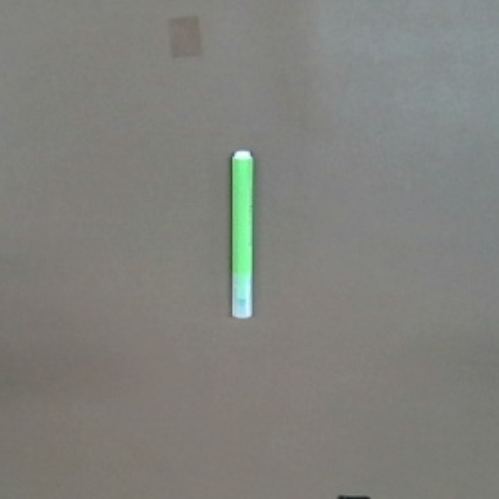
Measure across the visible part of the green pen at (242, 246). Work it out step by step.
Physical size ≈ 13.4 cm
Opposite edges: (242, 150), (242, 317)
Size in pixels = 317 − 150 = 167 px
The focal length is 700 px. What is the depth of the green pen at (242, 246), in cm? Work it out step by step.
Distance from the camera = focal length × physical size / size in pixels = 700 × 13.4 / 167 = 56.2 cm
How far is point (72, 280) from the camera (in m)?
0.56
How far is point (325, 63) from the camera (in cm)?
53.8
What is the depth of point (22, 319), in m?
0.57
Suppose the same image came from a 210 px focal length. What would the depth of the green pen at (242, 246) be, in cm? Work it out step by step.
Distance from the camera = focal length × physical size / size in pixels = 210 × 13.4 / 167 = 16.9 cm
